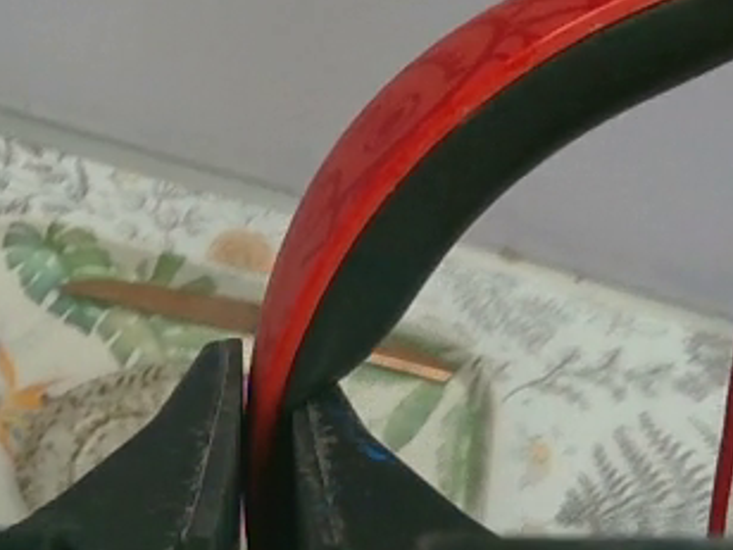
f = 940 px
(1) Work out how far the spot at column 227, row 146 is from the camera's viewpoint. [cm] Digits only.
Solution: 56.4
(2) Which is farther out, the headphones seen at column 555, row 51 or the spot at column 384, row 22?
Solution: spot at column 384, row 22
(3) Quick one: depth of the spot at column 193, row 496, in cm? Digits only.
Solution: 8.8
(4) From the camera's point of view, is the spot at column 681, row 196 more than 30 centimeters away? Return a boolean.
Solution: True
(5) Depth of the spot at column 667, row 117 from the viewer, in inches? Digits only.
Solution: 19.3
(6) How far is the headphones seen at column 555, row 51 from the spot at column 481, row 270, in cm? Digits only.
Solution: 46.1
